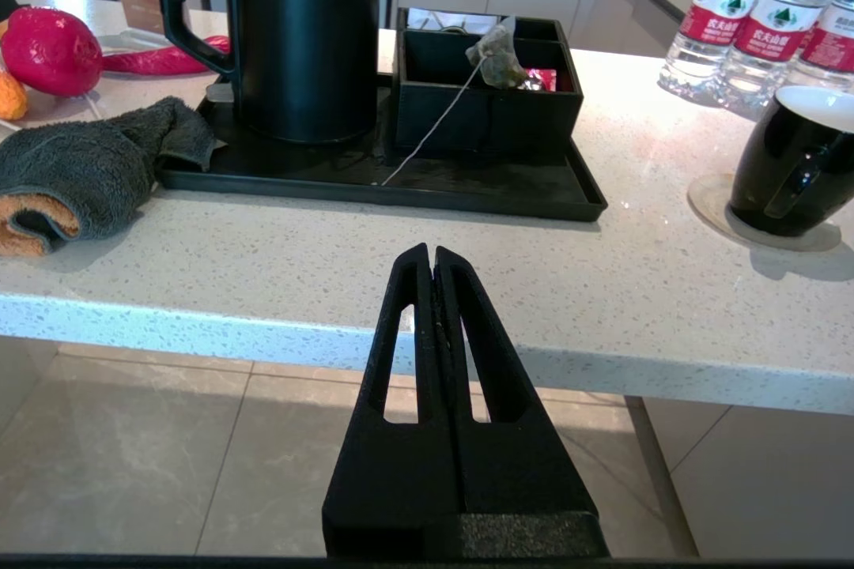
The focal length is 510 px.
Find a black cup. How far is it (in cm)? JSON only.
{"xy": [806, 157], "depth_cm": 36.9}
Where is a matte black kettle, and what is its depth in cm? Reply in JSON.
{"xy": [307, 66], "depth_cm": 42.4}
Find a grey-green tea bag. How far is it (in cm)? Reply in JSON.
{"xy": [498, 58], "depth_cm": 42.8}
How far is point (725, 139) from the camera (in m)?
0.549
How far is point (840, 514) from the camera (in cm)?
73.0
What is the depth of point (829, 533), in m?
0.744
